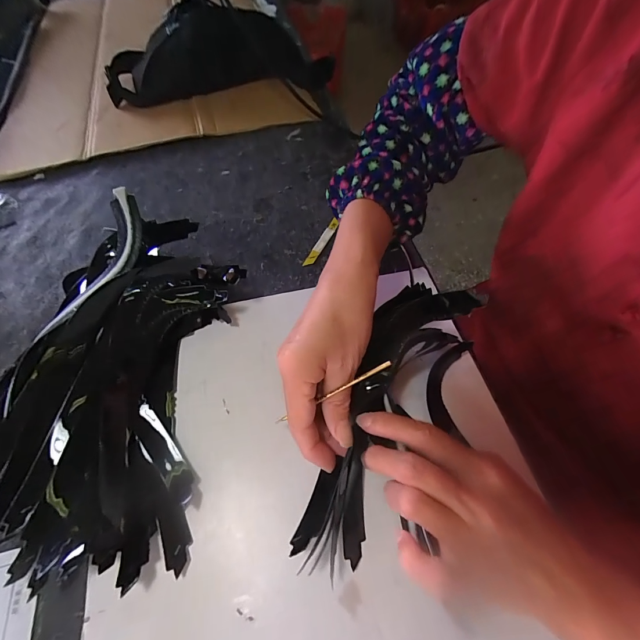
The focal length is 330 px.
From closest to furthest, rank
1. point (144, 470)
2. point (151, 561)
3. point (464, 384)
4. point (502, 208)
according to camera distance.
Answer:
point (151, 561)
point (144, 470)
point (464, 384)
point (502, 208)

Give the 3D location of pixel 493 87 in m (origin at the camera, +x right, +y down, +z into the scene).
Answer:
(0.127, -0.169, 0.238)

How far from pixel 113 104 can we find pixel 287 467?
2.012ft

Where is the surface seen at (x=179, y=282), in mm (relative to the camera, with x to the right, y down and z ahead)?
(-120, -32, 277)

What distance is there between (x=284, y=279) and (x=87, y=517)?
0.24m

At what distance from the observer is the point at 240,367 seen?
292mm

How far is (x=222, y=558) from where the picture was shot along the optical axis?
22.2cm

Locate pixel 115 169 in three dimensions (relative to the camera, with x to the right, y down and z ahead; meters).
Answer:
(-0.279, -0.206, 0.446)

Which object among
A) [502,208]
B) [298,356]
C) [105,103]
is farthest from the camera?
[502,208]

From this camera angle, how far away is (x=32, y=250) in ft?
1.25

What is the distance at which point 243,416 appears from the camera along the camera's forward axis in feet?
0.90

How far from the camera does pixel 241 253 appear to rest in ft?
1.19

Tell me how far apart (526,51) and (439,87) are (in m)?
0.06

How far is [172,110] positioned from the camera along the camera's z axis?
1.725 ft

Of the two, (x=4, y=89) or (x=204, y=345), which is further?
(x=4, y=89)

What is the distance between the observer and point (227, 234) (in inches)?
14.91

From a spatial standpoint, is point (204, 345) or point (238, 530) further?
point (204, 345)

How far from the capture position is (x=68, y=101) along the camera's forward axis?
0.56 meters

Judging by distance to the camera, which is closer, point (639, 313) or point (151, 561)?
point (151, 561)

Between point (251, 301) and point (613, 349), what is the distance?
319 millimetres

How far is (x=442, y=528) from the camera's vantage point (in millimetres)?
174

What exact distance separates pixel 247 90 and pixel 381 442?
0.61 metres

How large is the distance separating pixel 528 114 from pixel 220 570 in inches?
15.42
